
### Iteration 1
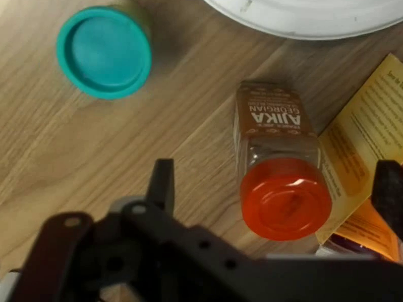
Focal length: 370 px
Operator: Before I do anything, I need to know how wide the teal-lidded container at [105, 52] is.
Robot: 5.1 cm

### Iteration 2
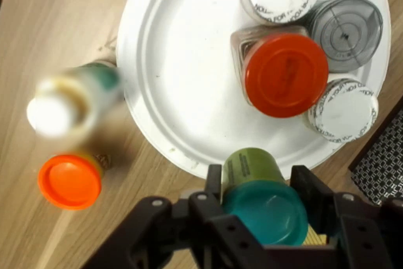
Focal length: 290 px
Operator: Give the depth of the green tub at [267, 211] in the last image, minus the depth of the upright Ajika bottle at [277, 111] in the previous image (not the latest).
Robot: -7.4 cm
